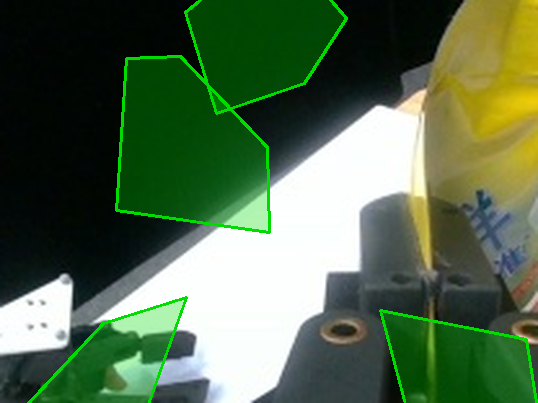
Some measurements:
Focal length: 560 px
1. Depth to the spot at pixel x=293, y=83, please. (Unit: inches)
51.2 inches
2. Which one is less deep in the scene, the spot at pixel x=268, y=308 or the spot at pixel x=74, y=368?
the spot at pixel x=74, y=368
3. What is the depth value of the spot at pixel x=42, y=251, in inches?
46.4 inches
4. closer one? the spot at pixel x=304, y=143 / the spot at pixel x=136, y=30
the spot at pixel x=136, y=30
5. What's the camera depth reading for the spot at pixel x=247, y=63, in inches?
48.4 inches
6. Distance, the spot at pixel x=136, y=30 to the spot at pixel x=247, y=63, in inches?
9.4 inches
